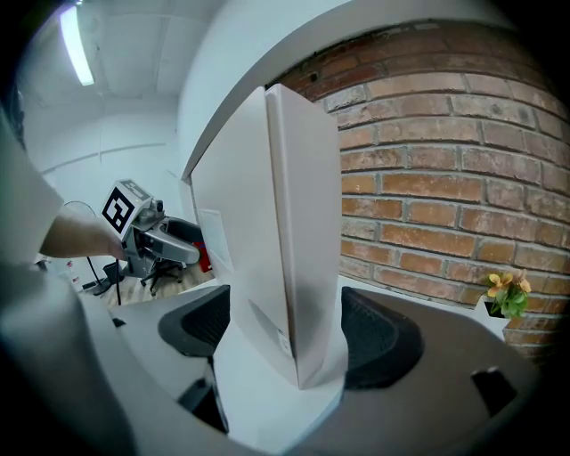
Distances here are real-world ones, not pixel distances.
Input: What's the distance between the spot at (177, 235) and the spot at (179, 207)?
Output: 2521 mm
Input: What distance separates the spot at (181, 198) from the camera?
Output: 2060 mm
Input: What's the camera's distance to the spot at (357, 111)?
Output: 252 mm
